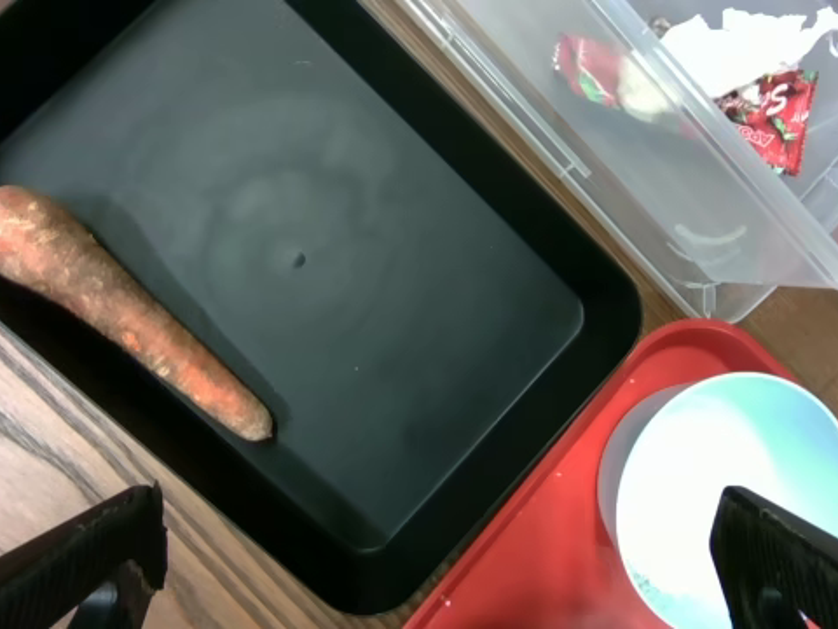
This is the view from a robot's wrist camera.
fingertip-to-black tray at column 330, row 224 distance ... 19.2cm.
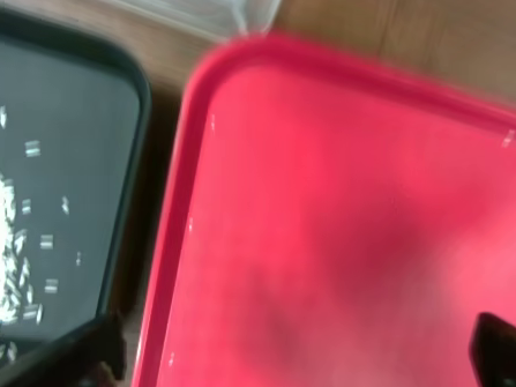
fingertip-to-red tray at column 386, row 209 distance ... 16.5cm.
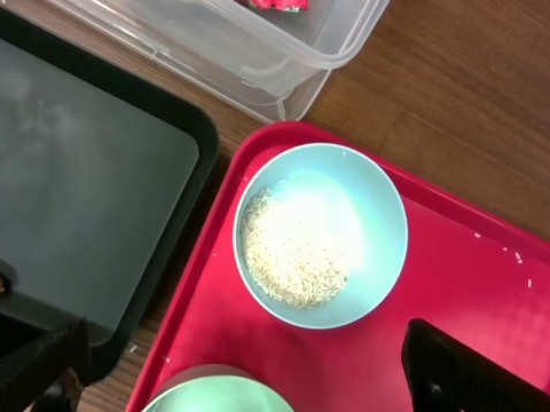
fingertip-to-red tray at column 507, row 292 distance ... 31.9cm.
